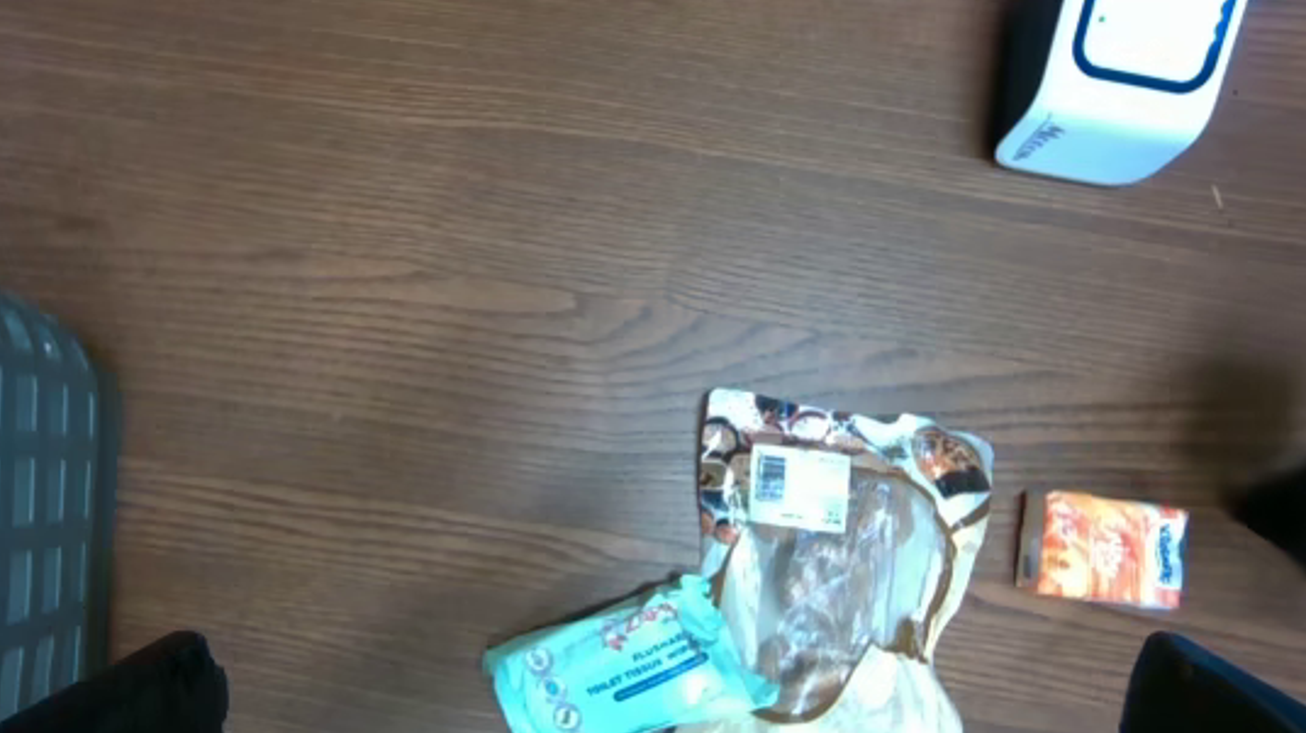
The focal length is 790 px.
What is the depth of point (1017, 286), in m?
0.442
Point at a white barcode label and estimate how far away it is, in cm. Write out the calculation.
Pixel: (800, 498)
Edges: (753, 481), (847, 495)
Apparent span = √((847 - 753)² + (495 - 481)²) = 95 px
Actual span ≈ 4.7 cm
Distance = focal length × actual span / apparent span = 790 × 4.7 / 95 = 39.1 cm
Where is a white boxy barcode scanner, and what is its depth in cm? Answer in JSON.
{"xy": [1124, 28], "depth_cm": 38.1}
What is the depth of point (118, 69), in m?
0.418
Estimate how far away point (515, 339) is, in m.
0.419
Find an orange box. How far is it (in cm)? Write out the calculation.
Pixel: (1102, 556)
Edges: (1097, 599), (1109, 500)
Apparent span = √((1109 - 1097)² + (599 - 500)²) = 100 px
Actual span ≈ 5.1 cm
Distance = focal length × actual span / apparent span = 790 × 5.1 / 100 = 40.3 cm
